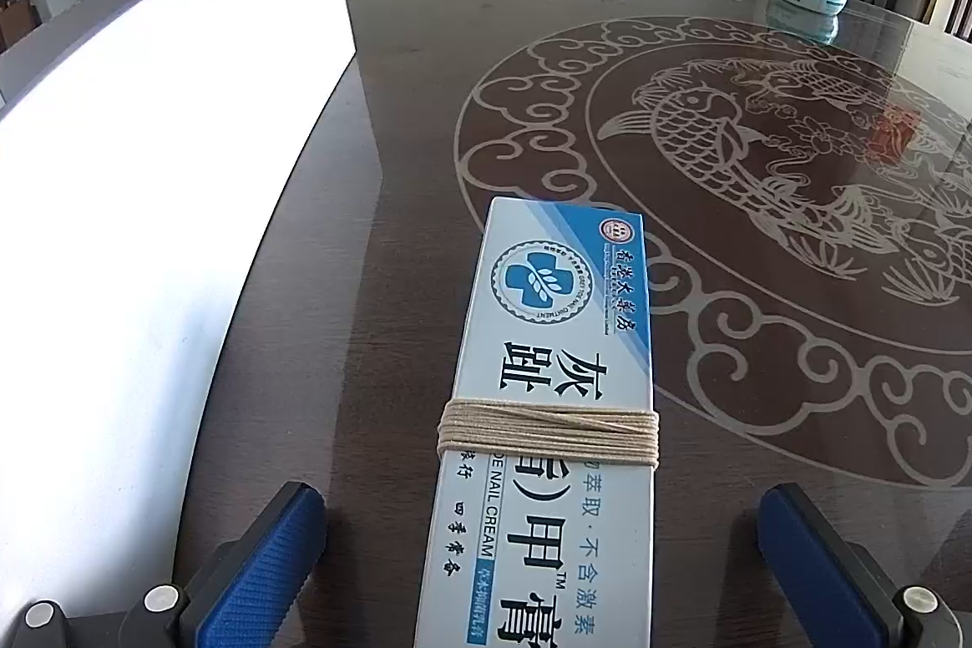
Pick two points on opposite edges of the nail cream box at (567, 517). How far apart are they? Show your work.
Physical size ≈ 3.4 cm
Edge pixels: (434, 504), (653, 527)
Size in the image = √((653 − 434)² + (527 − 504)²) = 220 px
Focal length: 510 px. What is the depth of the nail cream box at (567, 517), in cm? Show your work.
Depth = focal length × physical size / size in the image = 510 × 3.4 / 220 = 7.9 cm
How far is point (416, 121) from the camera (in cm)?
19.2
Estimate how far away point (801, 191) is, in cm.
17.3
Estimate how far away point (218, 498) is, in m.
0.100
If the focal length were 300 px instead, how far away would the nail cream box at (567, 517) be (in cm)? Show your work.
Depth = focal length × physical size / size in the image = 300 × 3.4 / 220 = 4.6 cm
